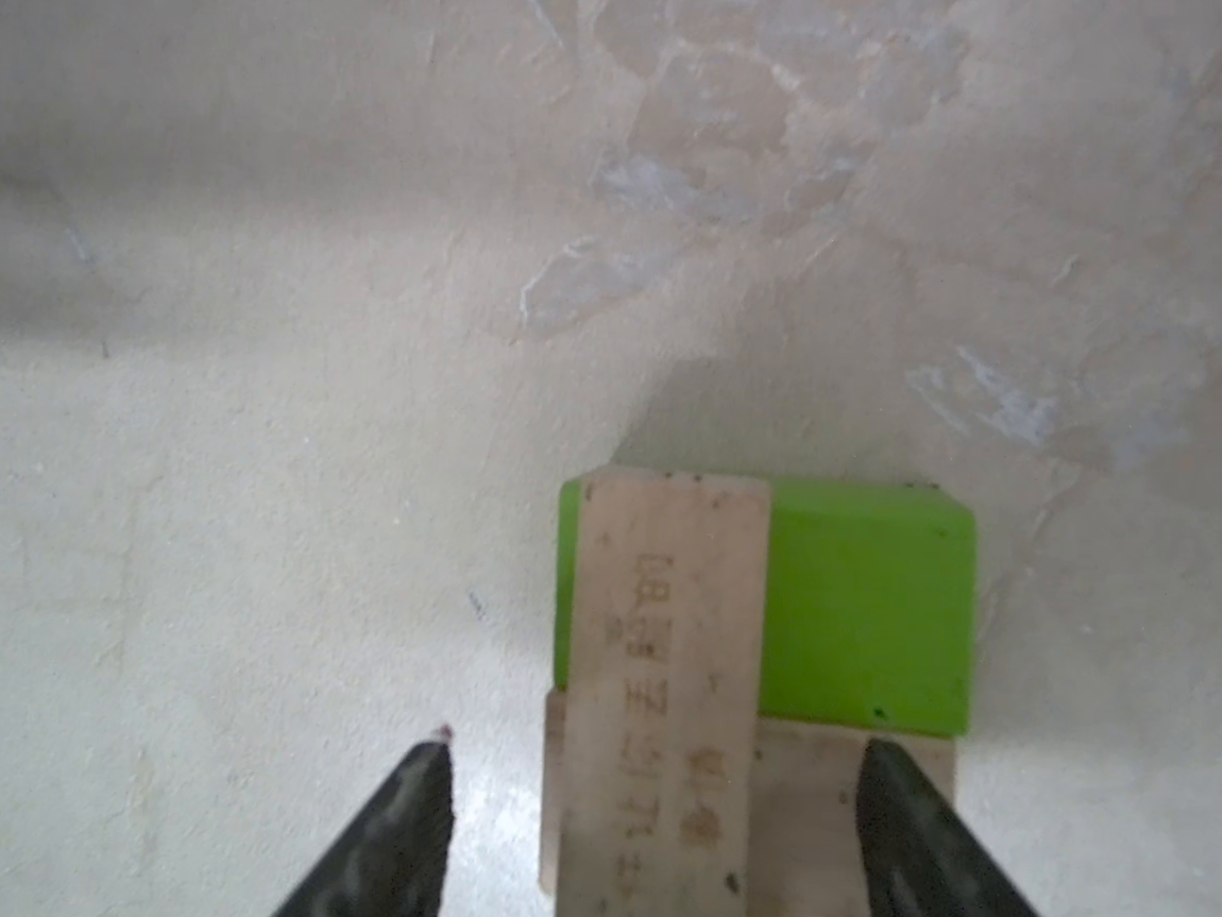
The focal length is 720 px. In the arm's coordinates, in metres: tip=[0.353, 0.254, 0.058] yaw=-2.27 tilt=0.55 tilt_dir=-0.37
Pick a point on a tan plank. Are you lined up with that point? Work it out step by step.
Tan plank: pixel (664, 696)
Going straight down, the gripper lands at: (649, 795)
Error right in the image ~ 0.003 m
Error up in the image ~ 0.013 m
Image right, in the arm's axes = (cos(yaw), sin(yaw)) = (cos(-2.27), sin(-2.27)) = (-0.644, -0.765)
Image up, in the arm's axes = (-sin(yaw), cos(yaw)) = (0.765, -0.644)
Move = error right * image right + error up * image up = 0.003 * (-0.644, -0.765) + 0.013 * (0.765, -0.644) = (0.008, -0.011) m
New position = tip + move = (0.353, 0.254) + (0.008, -0.011) = (0.361, 0.243) m
Length of the move = sqrt(0.008**2 + (-0.011)**2) = 0.014 m
Lined up (within 0.02 m)? 0.014 < 0.02, so yes
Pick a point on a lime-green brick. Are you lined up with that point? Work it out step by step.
Lime-green brick: pixel (863, 609)
Going straight down, the gripper lands at: (649, 795)
Error right in the image ~ 0.028 m
Error up in the image ~ 0.021 m
Image right, in the arm's axes = (cos(yaw), sin(yaw)) = (cos(-2.27), sin(-2.27)) = (-0.644, -0.765)
Image up, in the arm's axes = (-sin(yaw), cos(yaw)) = (0.765, -0.644)
Move = error right * image right + error up * image up = 0.028 * (-0.644, -0.765) + 0.021 * (0.765, -0.644) = (-0.002, -0.035) m
New position = tip + move = (0.353, 0.254) + (-0.002, -0.035) = (0.351, 0.219) m
Length of the move = sqrt((-0.002)**2 + (-0.035)**2) = 0.035 m
Lined up (within 0.02 m)? 0.035 >= 0.02, so no
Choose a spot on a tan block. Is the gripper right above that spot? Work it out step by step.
Tan block: pixel (808, 818)
Going straight down, the gripper lands at: (649, 795)
Error right in the image ~ 0.021 m
Error up in the image ~ -0.007 m
Image right, in the arm's axes = (cos(yaw), sin(yaw)) = (cos(-2.27), sin(-2.27)) = (-0.644, -0.765)
Image up, in the arm's axes = (-sin(yaw), cos(yaw)) = (0.765, -0.644)
Move = error right * image right + error up * image up = 0.021 * (-0.644, -0.765) + (-0.007) * (0.765, -0.644) = (-0.019, -0.012) m
New position = tip + move = (0.353, 0.254) + (-0.019, -0.012) = (0.334, 0.242) m
Length of the move = sqrt((-0.019)**2 + (-0.012)**2) = 0.022 m
Lined up (within 0.02 m)? 0.022 >= 0.02, so no
